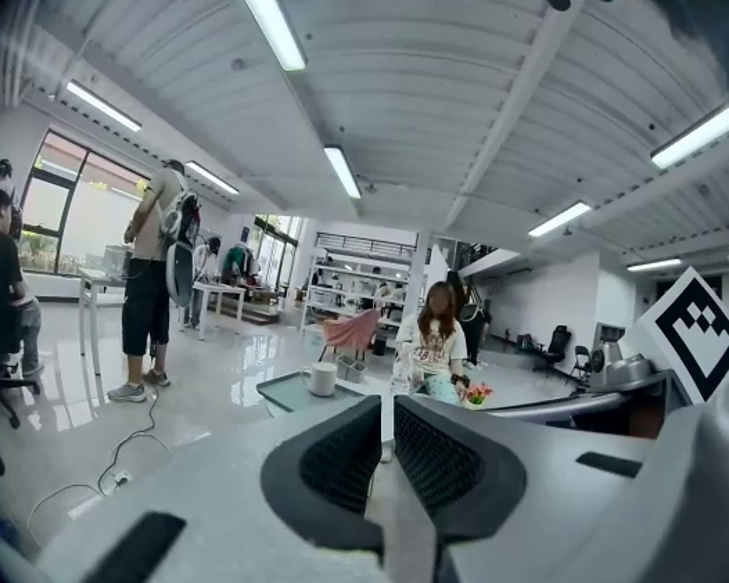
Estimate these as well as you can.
### Pixel (503, 321) and pixel (401, 367): distance? I need it in meters. Leave out the unit.
6.58

### Need to know the nearer one: pixel (288, 173) or pixel (521, 184).
pixel (521, 184)

### Give me the direct distance from pixel (521, 184) to pixel (288, 173). I need it in meters. Leave out the unit.
3.61

### Which is nearest the camera out of pixel (290, 345) and pixel (503, 321)?
pixel (290, 345)

### Pixel (453, 218) or pixel (460, 387), farther from camera?
pixel (453, 218)

